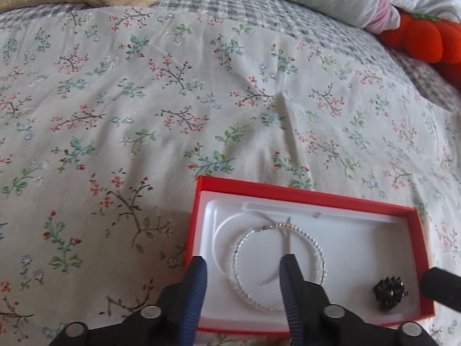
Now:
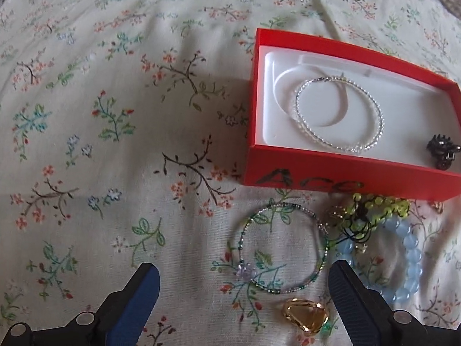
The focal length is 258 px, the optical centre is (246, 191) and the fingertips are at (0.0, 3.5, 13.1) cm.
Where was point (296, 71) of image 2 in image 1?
[239, 218]
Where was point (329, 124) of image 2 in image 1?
[267, 281]
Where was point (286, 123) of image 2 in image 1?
[221, 283]
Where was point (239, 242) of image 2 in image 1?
out of view
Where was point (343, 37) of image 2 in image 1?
[301, 152]
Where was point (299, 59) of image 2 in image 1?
[243, 205]
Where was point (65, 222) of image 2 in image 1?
[24, 341]
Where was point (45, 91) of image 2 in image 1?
[1, 195]
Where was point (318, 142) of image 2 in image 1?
[253, 305]
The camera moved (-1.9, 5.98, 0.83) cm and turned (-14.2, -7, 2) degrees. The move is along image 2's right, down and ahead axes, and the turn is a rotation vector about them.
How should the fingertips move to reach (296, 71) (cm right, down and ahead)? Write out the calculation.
Match in image 1: (239, 218)
Lens distortion: too large to triangulate
Depth ≈ 16.4 cm
Right of the camera ≈ 3.6 cm
Down from the camera ≈ -8.4 cm
From the fingertips = (right, down, depth) - fingertips = (3.6, -8.4, 16.4) - (0.0, 3.5, 13.1) = (3.6, -11.9, 3.3) cm
Would closing now pinch that exact spot? no
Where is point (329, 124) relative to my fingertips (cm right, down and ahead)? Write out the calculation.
Match in image 1: (267, 281)
Lens distortion: too large to triangulate
Depth ≈ 15.4 cm
Right of the camera ≈ 5.3 cm
Down from the camera ≈ -4.3 cm
From the fingertips = (right, down, depth) - fingertips = (5.3, -4.3, 15.4) - (0.0, 3.5, 13.1) = (5.3, -7.8, 2.3) cm
Would closing now pinch that exact spot? no
